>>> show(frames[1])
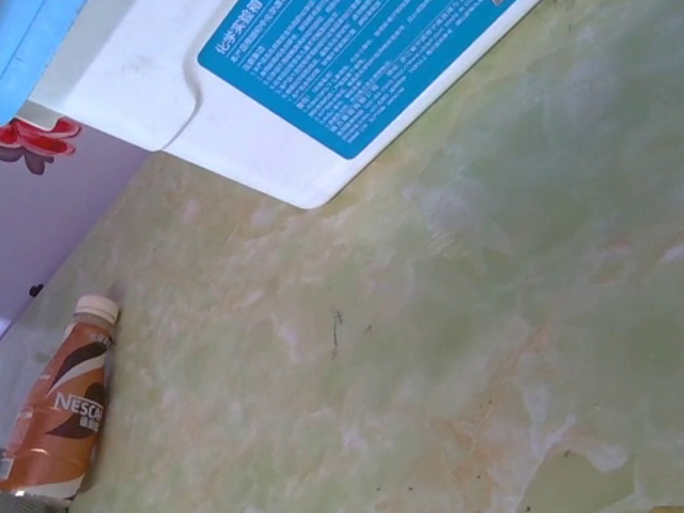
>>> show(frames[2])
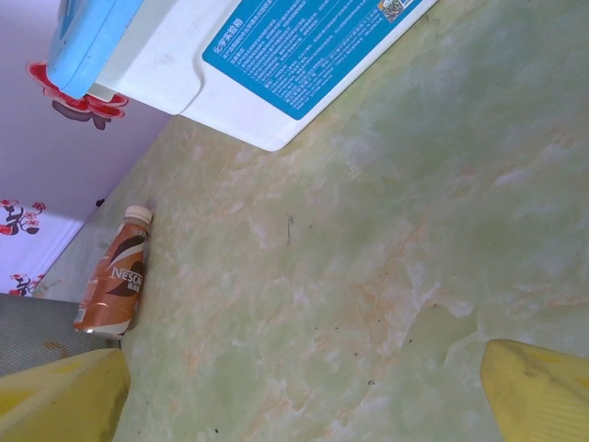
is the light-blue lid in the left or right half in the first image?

Left

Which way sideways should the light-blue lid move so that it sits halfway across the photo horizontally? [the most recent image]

Right

